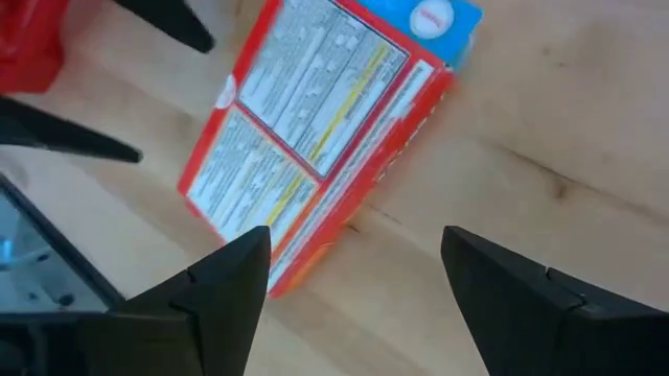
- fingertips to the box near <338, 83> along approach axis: 3.1 cm
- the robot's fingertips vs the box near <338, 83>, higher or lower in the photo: lower
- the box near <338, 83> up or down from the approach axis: up
